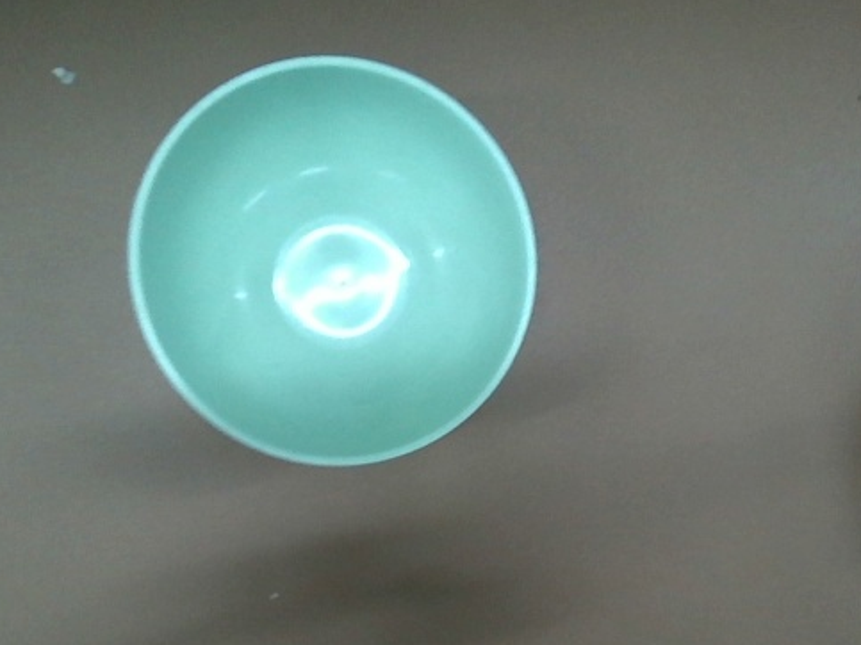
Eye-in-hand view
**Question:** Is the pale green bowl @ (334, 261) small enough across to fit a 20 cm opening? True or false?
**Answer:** true

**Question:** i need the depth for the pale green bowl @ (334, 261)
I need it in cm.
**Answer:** approximately 27.3 cm

